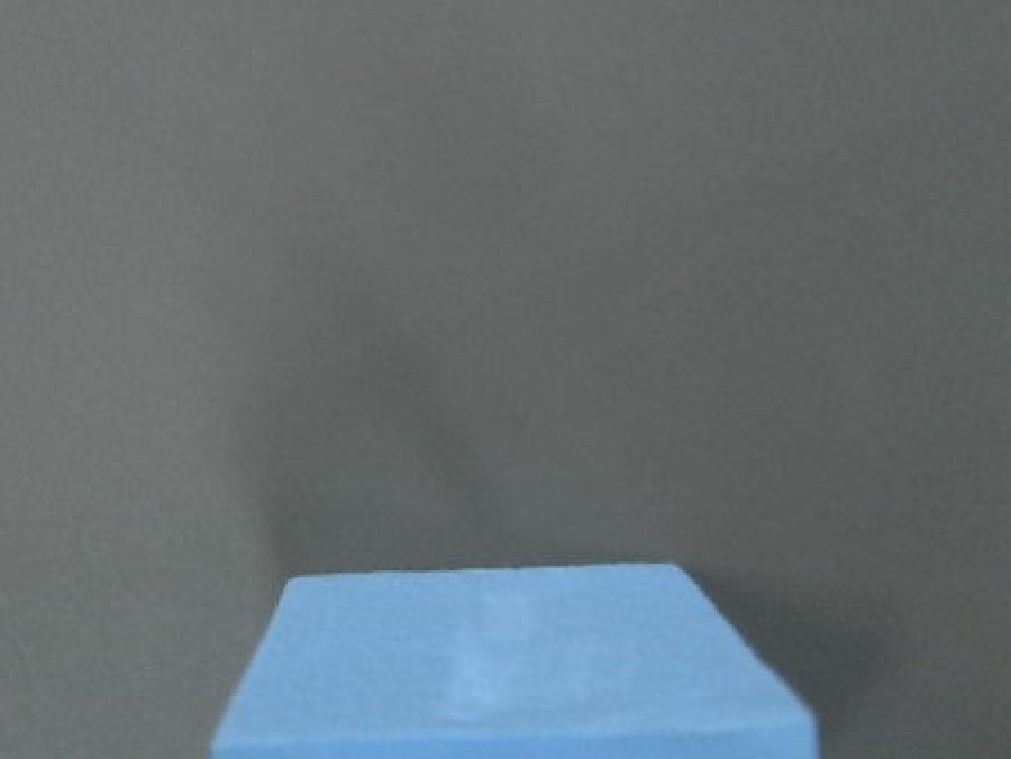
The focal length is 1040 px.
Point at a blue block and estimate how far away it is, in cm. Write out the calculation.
Position in the image: (578, 665)
Opposite edges: (250, 665), (762, 665)
Size in the image = 762 - 250 = 512 px
Real size: about 5.9 cm
Distance = focal length * real size / size in the image = 1040 * 5.9 / 512 = 12.0 cm
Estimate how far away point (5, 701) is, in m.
0.167
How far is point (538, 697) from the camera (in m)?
0.111
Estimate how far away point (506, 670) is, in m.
0.120
